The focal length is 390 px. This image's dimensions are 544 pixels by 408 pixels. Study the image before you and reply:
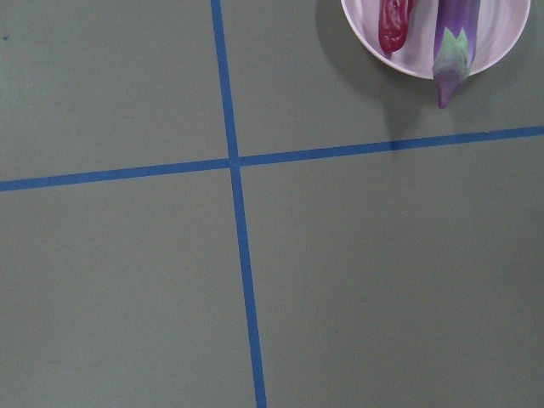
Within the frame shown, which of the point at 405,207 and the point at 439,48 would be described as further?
the point at 405,207

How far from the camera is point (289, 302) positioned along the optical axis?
1.324ft

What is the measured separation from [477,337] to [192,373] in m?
0.295

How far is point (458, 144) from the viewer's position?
41.8 centimetres

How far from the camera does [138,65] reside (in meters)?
0.410

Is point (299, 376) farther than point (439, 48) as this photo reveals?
Yes

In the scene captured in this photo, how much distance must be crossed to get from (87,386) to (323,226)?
28.6 centimetres

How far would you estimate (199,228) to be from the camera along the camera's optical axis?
1.324 feet

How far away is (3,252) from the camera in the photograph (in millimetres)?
396

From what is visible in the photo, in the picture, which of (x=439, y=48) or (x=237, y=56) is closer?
(x=439, y=48)

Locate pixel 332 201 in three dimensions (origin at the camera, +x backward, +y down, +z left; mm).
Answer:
(-410, -5, -63)

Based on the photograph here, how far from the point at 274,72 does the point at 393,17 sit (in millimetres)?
131

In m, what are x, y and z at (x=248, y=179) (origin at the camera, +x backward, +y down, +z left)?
(-0.408, -0.027, 0.024)

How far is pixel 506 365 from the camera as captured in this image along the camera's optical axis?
1.339 feet

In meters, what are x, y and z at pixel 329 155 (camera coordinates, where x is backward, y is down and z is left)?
(-0.412, -0.053, -0.060)

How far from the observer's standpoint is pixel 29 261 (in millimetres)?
396

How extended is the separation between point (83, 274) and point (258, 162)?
8.28 inches

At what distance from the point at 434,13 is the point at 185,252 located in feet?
1.201

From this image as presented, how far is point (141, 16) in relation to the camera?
41.2 centimetres

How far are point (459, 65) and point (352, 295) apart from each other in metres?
0.242

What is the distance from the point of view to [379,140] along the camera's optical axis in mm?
415
